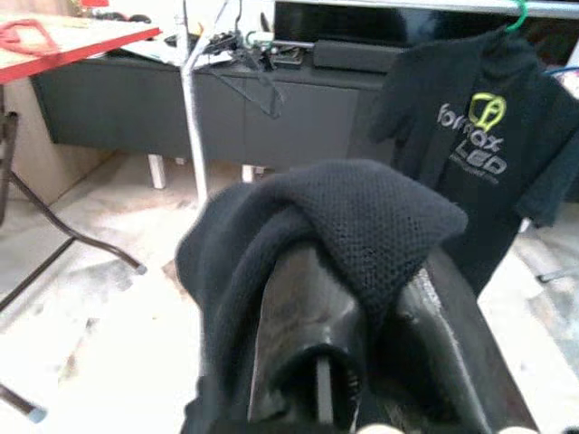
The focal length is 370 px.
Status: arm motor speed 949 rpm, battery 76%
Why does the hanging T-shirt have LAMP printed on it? It actually says LED.
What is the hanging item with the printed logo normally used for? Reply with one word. Wearing
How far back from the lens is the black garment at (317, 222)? 6.4 cm
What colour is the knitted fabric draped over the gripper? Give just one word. Black
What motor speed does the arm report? The arm reports a motor speed of 949 rpm.
